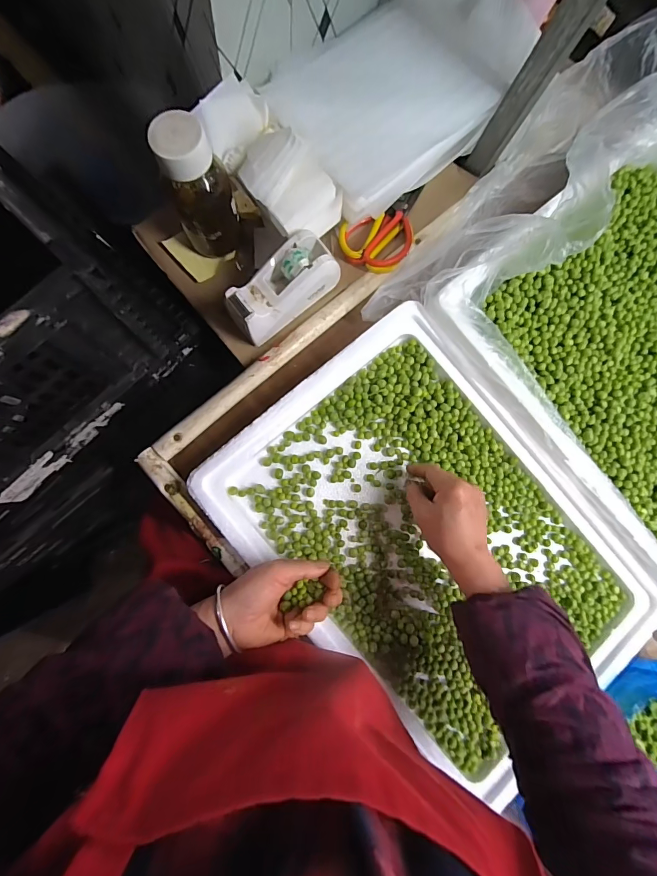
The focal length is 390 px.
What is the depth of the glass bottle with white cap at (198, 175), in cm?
43.7
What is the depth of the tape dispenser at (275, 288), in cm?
46.4
